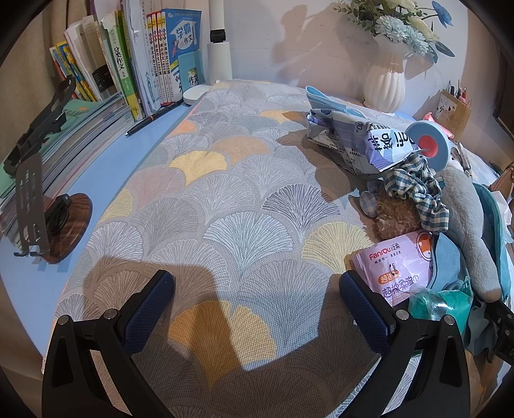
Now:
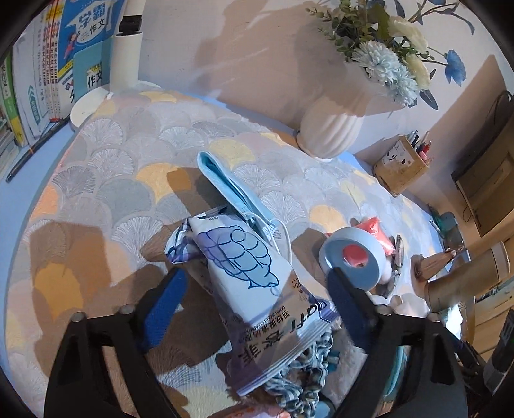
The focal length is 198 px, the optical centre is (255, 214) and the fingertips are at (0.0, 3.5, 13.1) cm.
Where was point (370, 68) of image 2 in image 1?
[389, 34]
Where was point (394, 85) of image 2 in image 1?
[408, 40]
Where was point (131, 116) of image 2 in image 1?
[242, 89]
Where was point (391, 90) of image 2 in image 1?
[409, 45]
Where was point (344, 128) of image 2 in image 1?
[392, 82]
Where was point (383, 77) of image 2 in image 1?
[399, 36]
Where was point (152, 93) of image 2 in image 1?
[250, 80]
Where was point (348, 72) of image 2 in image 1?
[379, 44]
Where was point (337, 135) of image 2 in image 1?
[390, 89]
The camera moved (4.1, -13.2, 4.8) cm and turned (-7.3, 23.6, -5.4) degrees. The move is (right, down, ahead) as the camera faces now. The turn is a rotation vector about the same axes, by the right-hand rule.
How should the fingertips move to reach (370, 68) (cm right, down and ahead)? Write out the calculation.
Same point in image 1: (389, 34)
Lens distortion: too large to triangulate
Depth by eye ≈ 15.4 cm
Right of the camera ≈ 13.5 cm
Down from the camera ≈ -17.1 cm
From the fingertips = (right, down, depth) - fingertips = (13.5, -17.1, 15.4) - (0.0, 3.5, 13.1) = (13.5, -20.6, 2.3) cm
If I closed now, would that point be between the fingertips? no
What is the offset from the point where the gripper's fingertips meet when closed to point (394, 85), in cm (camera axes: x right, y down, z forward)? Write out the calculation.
Same point in image 1: (408, 40)
Lens distortion: too large to triangulate
Depth by eye ≈ 15.8 cm
Right of the camera ≈ 17.1 cm
Down from the camera ≈ -16.0 cm
From the fingertips = (right, down, depth) - fingertips = (17.1, -16.0, 15.8) - (0.0, 3.5, 13.1) = (17.1, -19.5, 2.7) cm
If I closed now, would that point be between the fingertips? no
